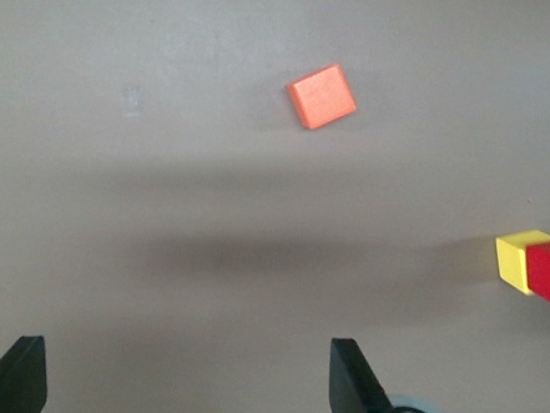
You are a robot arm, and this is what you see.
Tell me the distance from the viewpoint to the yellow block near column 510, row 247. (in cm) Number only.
52.3
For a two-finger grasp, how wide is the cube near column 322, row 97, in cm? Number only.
5.6
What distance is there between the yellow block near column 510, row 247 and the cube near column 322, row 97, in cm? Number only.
27.1
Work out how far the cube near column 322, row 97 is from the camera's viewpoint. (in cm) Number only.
47.6
